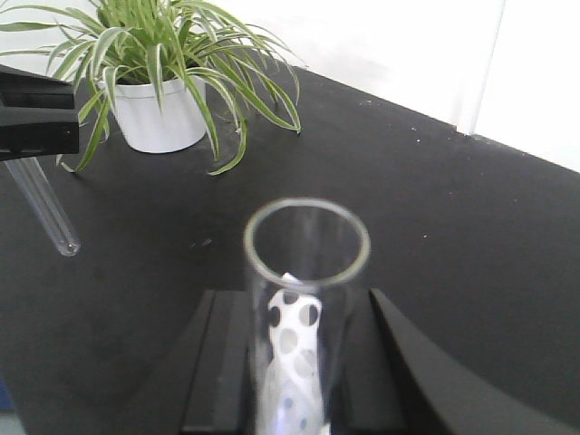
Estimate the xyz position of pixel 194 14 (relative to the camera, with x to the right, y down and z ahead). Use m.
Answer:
(-0.140, -0.273, 0.661)

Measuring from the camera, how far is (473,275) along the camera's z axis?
528 mm

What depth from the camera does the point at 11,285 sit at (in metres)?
0.527

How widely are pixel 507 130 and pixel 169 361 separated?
0.760 m

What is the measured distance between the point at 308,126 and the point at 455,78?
10.29 inches

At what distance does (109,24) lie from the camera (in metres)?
0.670

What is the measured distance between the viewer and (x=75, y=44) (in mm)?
624

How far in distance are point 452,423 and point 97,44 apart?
58.2 cm

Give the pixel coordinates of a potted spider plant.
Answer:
[163,86]

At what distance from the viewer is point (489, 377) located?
1.400 ft

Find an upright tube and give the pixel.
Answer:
(301, 362)

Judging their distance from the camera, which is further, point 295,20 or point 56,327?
point 295,20

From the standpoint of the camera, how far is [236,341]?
0.094 metres

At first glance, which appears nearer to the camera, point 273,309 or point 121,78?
point 273,309

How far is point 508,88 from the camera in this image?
2.308 ft

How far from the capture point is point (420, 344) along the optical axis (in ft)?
0.293

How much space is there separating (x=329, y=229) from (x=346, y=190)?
564mm

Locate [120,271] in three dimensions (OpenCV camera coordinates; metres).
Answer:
(-0.203, 0.084, 0.540)

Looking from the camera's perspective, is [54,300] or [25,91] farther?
[54,300]
